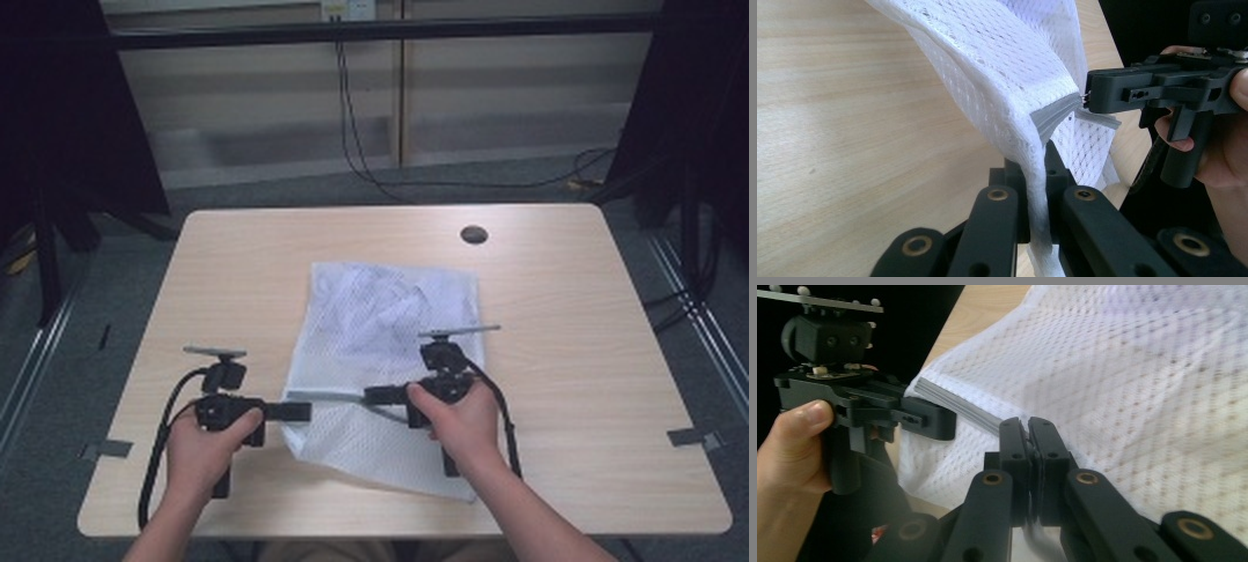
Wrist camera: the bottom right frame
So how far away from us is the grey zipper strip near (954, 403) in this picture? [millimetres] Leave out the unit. 153
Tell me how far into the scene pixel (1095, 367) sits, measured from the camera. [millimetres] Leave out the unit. 155
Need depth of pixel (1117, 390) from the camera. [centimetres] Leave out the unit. 14.4
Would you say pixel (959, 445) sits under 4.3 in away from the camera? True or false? false
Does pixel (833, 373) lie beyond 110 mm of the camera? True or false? true
